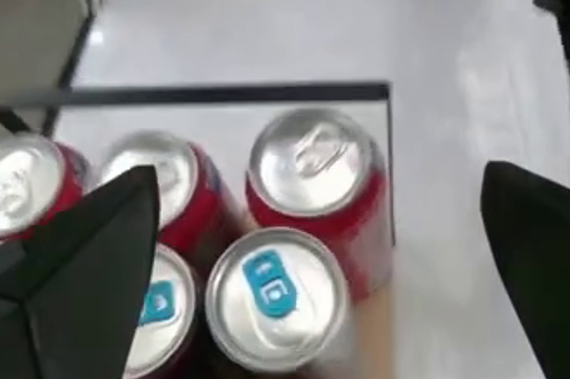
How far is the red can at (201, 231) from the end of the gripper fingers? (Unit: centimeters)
15.2
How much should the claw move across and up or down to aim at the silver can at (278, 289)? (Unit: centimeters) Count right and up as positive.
-0.5, -7.9
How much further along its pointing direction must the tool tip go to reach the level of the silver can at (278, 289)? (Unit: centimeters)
7.3
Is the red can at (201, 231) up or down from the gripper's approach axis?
down
